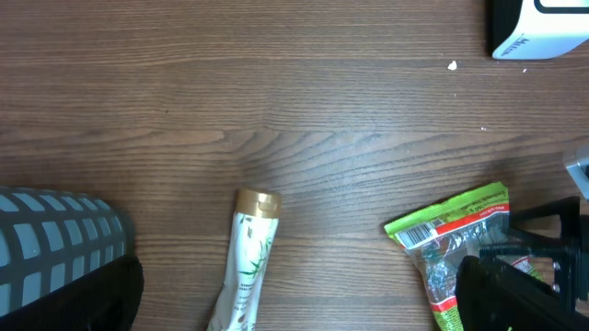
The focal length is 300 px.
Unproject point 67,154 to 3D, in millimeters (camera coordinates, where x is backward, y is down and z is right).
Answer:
(-348, -14, -269)

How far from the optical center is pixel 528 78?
1.194 ft

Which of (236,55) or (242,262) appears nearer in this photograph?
(242,262)

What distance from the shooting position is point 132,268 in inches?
3.39

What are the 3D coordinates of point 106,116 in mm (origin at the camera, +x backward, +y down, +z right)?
(-352, -60, -226)

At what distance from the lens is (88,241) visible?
24.2cm

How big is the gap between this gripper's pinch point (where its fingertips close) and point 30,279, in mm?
181

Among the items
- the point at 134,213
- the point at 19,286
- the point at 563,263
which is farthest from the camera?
the point at 134,213

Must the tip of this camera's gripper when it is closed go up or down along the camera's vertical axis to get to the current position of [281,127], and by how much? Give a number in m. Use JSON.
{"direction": "up", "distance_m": 0.080}

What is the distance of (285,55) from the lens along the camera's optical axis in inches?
14.19

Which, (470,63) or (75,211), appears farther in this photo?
(470,63)

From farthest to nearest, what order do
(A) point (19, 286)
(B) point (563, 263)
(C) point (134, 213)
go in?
(C) point (134, 213), (B) point (563, 263), (A) point (19, 286)

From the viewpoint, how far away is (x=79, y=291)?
0.072 m

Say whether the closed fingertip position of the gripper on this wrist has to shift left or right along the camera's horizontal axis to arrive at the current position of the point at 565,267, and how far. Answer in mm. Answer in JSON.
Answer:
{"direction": "right", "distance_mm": 217}

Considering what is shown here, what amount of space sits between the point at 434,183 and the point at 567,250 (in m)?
0.137

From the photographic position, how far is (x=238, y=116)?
0.355 m

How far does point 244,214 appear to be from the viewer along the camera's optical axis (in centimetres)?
30.2

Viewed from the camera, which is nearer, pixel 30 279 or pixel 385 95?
pixel 30 279

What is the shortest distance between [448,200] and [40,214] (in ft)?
1.258

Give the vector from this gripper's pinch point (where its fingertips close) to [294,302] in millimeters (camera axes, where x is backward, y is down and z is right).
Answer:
(-248, 123, -1)

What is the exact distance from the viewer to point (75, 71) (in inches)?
13.96

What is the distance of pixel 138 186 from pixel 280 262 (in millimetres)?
188

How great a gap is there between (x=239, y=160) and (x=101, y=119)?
0.172 meters

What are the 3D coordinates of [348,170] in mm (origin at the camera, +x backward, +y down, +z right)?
(-353, 5, 61)

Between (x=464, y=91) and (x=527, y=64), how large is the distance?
8.8 cm

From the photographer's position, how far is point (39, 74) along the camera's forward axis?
1.159 ft

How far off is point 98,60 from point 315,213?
0.318 metres
